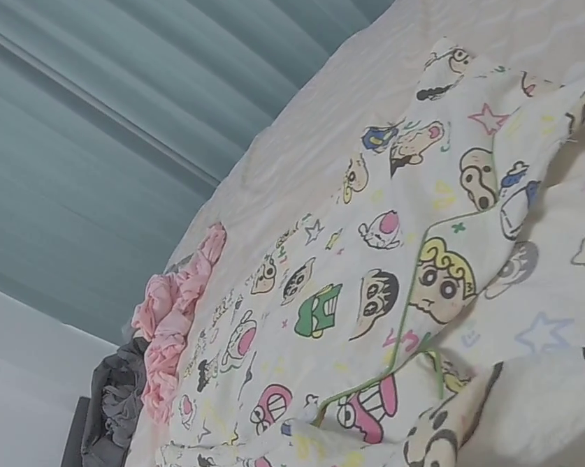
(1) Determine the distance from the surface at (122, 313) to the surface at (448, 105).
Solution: 263 centimeters
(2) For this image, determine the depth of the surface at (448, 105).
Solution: 24 centimeters
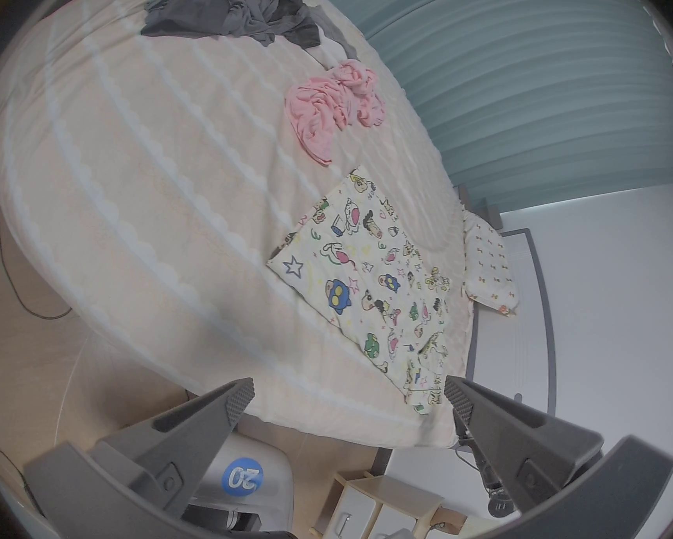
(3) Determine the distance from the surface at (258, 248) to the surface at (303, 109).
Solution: 26 centimeters
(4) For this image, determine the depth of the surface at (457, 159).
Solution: 129 centimeters
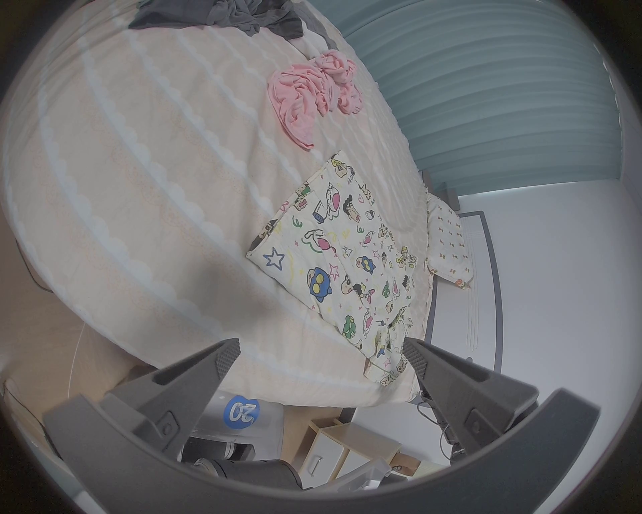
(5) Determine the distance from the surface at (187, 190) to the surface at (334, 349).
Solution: 32 centimeters
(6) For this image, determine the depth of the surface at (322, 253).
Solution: 26 centimeters
